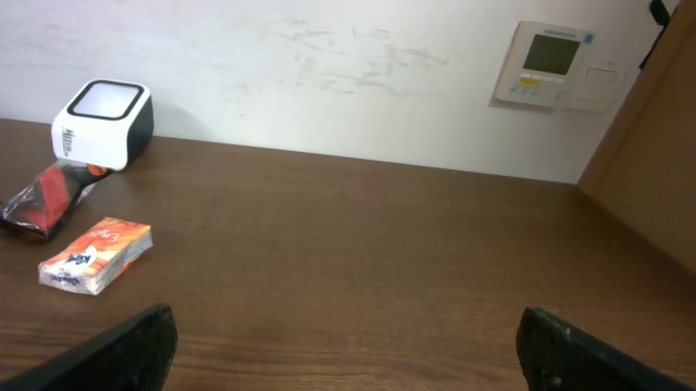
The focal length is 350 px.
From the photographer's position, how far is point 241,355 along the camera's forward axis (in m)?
0.27

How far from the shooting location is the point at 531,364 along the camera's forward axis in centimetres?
8.8

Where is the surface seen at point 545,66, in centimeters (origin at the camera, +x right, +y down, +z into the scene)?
(34.5, -22.0, 60.3)

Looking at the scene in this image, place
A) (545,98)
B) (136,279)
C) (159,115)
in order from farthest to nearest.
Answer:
(545,98) → (159,115) → (136,279)

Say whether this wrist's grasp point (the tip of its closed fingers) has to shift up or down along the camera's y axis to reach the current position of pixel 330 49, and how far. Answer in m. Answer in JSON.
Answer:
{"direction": "up", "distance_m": 0.263}

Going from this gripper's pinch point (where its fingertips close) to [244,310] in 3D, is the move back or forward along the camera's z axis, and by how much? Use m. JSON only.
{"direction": "forward", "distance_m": 0.210}

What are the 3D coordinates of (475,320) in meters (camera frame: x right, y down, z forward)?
(0.126, 0.123, 0.340)

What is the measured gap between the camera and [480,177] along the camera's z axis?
2.197 feet

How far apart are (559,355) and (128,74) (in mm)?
643

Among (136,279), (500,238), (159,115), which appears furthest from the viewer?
(159,115)

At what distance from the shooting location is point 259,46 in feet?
1.78

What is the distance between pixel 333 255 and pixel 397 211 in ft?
0.48

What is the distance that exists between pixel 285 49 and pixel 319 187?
224 millimetres

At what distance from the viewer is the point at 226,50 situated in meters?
0.54

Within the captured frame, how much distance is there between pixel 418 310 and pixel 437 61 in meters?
0.42

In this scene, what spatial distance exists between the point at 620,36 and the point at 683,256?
37.1 cm

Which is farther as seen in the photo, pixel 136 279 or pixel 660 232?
pixel 660 232

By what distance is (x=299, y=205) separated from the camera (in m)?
0.47

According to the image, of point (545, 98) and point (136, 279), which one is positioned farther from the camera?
point (545, 98)

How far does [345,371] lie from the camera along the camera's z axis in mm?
270

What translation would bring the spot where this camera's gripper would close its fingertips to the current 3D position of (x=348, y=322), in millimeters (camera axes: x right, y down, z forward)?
(3, 79, 218)

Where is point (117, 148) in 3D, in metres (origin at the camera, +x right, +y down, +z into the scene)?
(-0.292, -0.059, 0.451)

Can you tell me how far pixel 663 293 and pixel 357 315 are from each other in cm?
40.2

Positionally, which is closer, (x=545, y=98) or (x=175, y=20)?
(x=175, y=20)

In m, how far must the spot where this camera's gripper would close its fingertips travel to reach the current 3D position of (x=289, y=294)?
0.25

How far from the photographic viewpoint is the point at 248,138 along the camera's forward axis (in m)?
0.61

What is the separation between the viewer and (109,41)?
1.703ft
